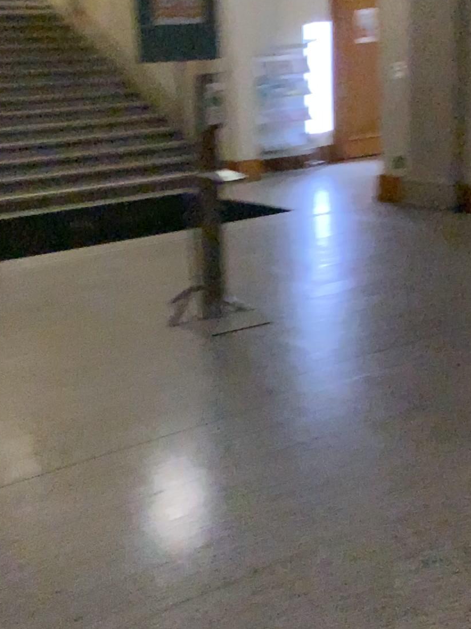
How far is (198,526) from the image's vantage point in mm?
2855

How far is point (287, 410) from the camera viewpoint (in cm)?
375

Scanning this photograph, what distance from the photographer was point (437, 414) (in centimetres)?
364

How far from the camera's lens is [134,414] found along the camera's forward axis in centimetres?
379

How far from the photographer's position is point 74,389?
4.12 metres

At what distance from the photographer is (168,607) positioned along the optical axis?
2432 millimetres

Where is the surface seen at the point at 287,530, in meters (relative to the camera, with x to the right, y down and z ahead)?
(0.16, 0.66, 2.81)

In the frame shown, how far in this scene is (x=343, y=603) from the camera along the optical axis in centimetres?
242

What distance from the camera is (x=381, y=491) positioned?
9.96ft

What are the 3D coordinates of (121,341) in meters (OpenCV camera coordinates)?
(-0.60, 0.15, 4.77)

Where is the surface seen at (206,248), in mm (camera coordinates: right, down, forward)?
(-159, -365, 4980)

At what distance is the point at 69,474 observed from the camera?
3254mm
